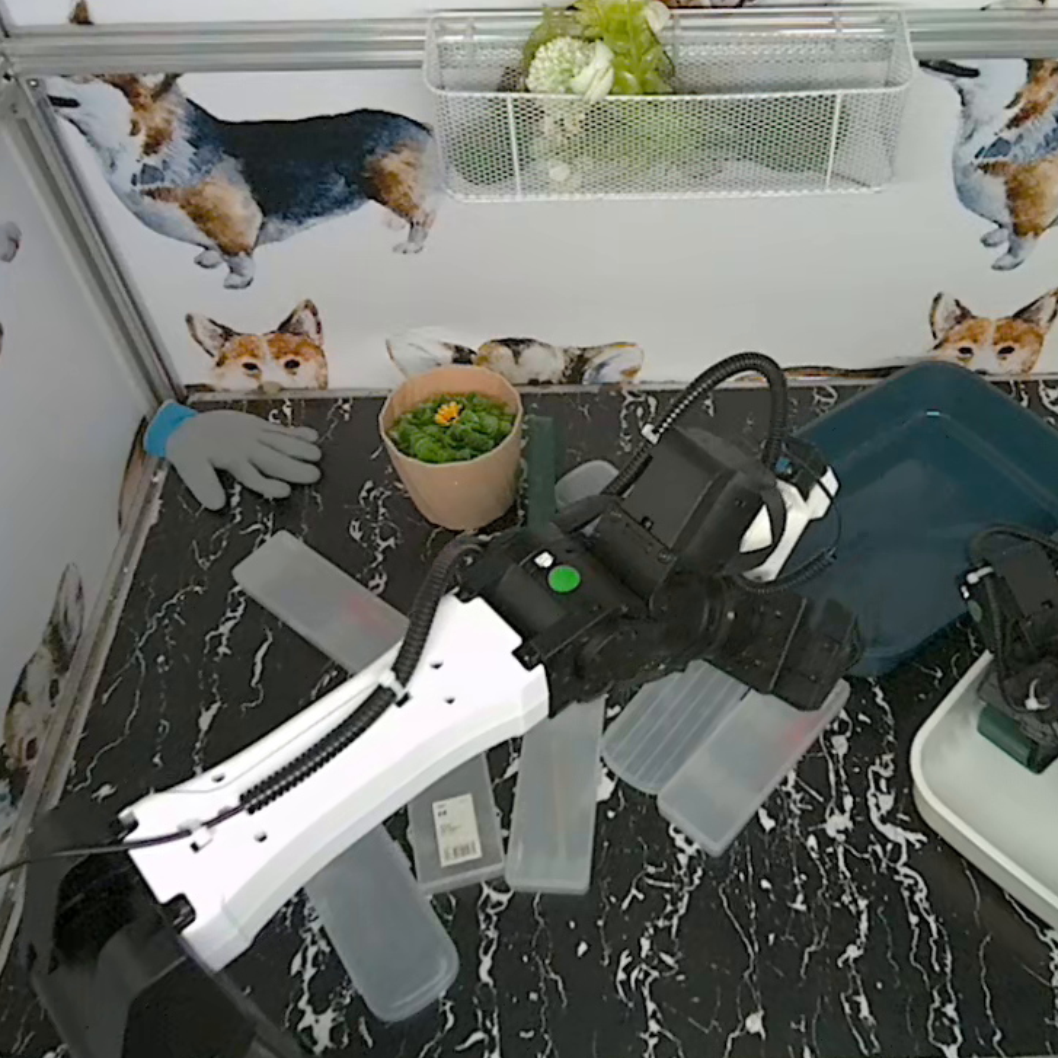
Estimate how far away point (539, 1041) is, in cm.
80.8
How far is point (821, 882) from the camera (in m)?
0.884
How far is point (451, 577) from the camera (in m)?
1.077
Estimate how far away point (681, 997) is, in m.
0.830
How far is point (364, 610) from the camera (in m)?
1.035
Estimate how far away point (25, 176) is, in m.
1.004
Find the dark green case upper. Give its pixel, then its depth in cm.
(546, 411), 122.8 cm
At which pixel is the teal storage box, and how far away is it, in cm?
(981, 492), 107.7 cm
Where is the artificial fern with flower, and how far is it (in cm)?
(594, 70), 83.1 cm
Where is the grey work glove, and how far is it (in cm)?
(213, 447), 118.6 cm
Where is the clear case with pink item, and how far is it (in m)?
(349, 623), 1.025 m
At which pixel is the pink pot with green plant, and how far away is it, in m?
(454, 434), 1.033 m
